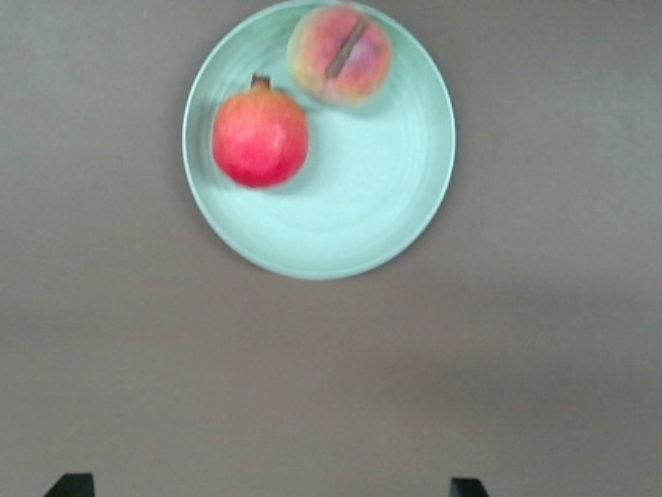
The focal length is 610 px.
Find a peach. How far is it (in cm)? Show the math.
Location: (338, 52)
Edges: (293, 31), (385, 77)
Span in pixels = sqrt((385 - 293)**2 + (77 - 31)**2) = 103 px
True span ~ 8.0 cm
Depth = focal length * true span / span in pixels = 610 * 8.0 / 103 = 47.4 cm
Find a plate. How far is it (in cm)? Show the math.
Location: (369, 187)
Edges: (183, 138), (454, 138)
Span in pixels = 454 - 183 = 271 px
True span ~ 22.7 cm
Depth = focal length * true span / span in pixels = 610 * 22.7 / 271 = 51.1 cm
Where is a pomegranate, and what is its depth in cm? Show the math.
Location: (259, 128)
Edges: (225, 102), (295, 172)
Span in pixels = sqrt((295 - 225)**2 + (172 - 102)**2) = 99 px
True span ~ 7.6 cm
Depth = focal length * true span / span in pixels = 610 * 7.6 / 99 = 46.8 cm
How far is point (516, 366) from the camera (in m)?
0.567
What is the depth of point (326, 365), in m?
0.566
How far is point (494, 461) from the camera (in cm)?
58.6
